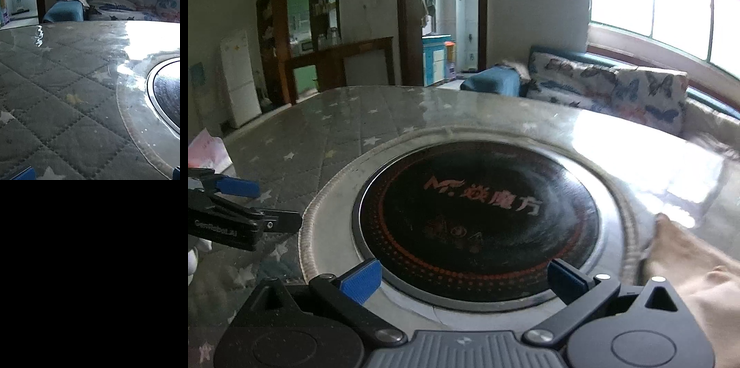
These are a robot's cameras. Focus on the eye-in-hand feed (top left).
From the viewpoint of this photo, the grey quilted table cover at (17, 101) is 24.1 cm away.
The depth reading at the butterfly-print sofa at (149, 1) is 162.2 cm.
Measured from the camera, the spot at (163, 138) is 18.6 cm away.
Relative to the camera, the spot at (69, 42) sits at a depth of 40.0 cm.
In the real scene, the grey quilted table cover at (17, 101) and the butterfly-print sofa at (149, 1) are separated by 167.6 cm, point to point.
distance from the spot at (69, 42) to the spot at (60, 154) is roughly 27.0 cm
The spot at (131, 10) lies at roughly 162.1 cm from the camera.
